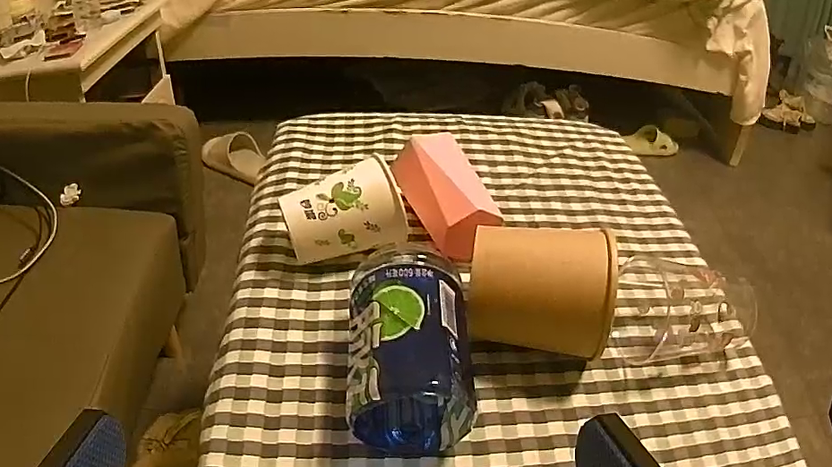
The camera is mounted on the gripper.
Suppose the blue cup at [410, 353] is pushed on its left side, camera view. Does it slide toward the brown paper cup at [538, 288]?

yes

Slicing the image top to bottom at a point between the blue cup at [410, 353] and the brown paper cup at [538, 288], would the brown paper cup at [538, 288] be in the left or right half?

right

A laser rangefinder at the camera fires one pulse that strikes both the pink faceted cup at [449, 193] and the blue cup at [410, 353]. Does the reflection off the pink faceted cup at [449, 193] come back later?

yes

